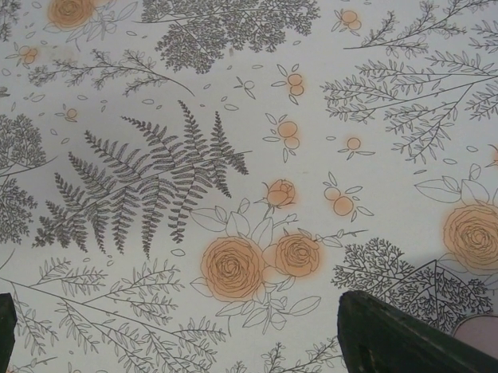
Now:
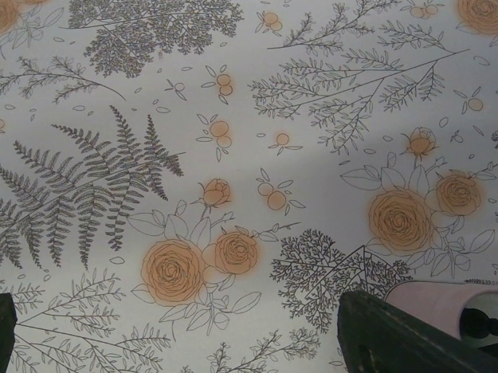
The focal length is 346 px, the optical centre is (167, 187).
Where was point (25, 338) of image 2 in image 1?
[88, 317]
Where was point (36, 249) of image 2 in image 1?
[101, 235]
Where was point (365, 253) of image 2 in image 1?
[436, 268]
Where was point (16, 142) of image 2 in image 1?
[86, 131]
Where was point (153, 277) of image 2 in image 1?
[212, 272]
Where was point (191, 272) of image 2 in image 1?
[250, 270]
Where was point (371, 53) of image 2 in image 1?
[460, 55]
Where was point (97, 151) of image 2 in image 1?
[164, 145]
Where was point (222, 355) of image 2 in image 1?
[277, 354]
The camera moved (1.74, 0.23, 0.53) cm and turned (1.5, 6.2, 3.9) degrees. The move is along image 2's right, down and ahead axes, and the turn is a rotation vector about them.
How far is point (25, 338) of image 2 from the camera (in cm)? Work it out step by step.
Match in image 1: (88, 317)
Lens distortion: small
Without the rotation = (88, 317) rotated by (-1.5, -6.2, -3.9) degrees = (56, 338)
Shift in x = 56 - 25 = 31 px
Pixels from centre = 56 - 167 = -111 px
Depth = (focal length × move right - pixels from centre × move ahead) / shift = (346 × 1.74 - (-111) × 0.53) / 31 = (602.04 - (-58.83)) / 31 = 660.87 / 31 = 21.3 cm
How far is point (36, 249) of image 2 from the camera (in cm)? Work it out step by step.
Match in image 1: (101, 235)
Lens distortion: small
Without the rotation = (101, 235) rotated by (-1.5, -6.2, -3.9) degrees = (65, 252)
Shift in x = 65 - 36 = 29 px
Pixels from centre = 65 - 167 = -102 px
Depth = (focal length × move right - pixels from centre × move ahead) / shift = (346 × 1.74 - (-102) × 0.53) / 29 = (602.04 - (-54.06)) / 29 = 656.1 / 29 = 22.6 cm
